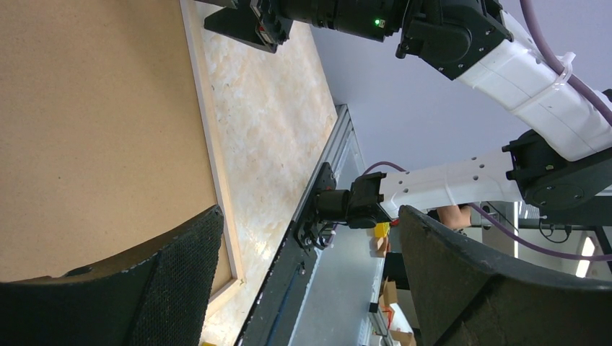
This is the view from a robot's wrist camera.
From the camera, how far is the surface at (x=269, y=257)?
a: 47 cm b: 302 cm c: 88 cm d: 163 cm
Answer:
a: 47 cm
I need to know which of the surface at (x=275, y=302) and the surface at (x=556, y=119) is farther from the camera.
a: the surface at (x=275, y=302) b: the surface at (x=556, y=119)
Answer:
a: the surface at (x=275, y=302)
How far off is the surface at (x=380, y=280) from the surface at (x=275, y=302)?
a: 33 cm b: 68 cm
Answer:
b: 68 cm
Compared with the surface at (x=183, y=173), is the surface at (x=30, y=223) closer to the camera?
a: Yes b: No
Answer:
a: Yes
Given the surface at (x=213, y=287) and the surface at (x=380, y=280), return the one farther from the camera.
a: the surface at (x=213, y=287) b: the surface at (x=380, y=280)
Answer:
b: the surface at (x=380, y=280)
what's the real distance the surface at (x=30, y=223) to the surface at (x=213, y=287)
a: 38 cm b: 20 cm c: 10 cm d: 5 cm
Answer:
b: 20 cm
